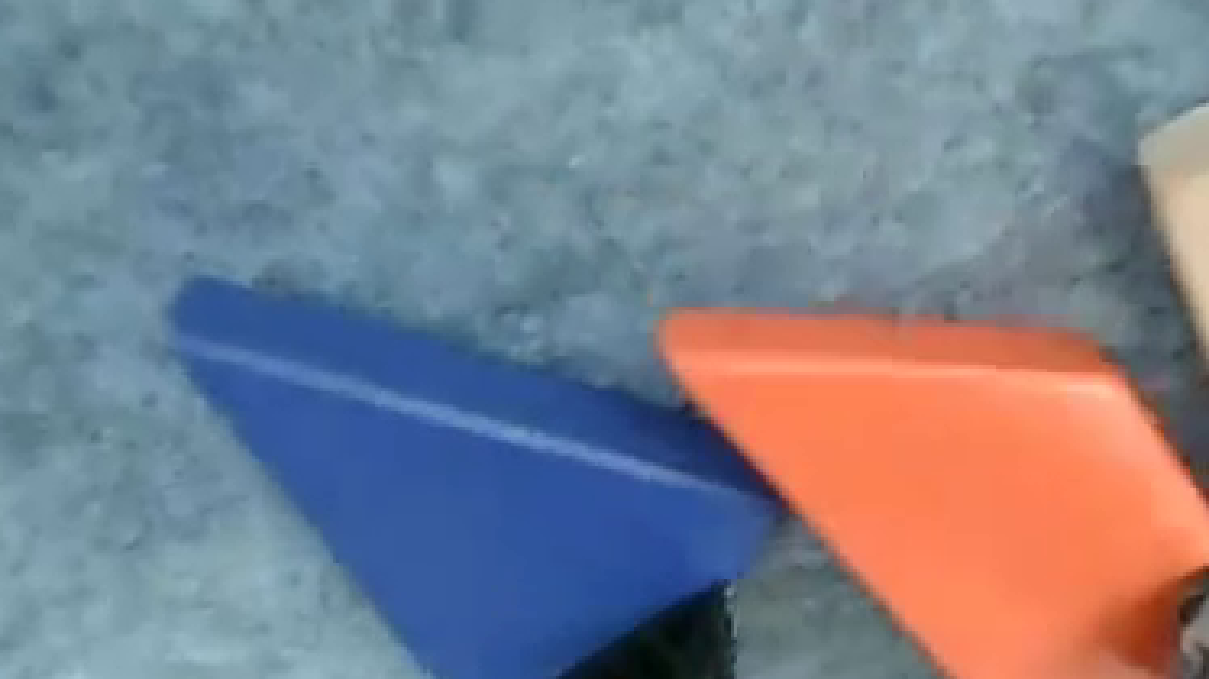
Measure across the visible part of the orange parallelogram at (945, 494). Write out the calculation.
Real size ≈ 2.4 cm
Endpoints: (857, 574), (1102, 352)
Size in the image = √((1102 − 857)² + (574 − 352)²) = 331 px
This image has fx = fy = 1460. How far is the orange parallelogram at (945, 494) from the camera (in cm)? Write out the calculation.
Distance from the camera = focal length × real size / size in the image = 1460 × 2.4 / 331 = 10.6 cm
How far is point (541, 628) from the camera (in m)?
0.115
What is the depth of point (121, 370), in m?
0.103
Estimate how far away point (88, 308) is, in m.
0.099
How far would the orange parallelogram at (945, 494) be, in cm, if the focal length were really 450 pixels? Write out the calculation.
Distance from the camera = focal length × real size / size in the image = 450 × 2.4 / 331 = 3.3 cm
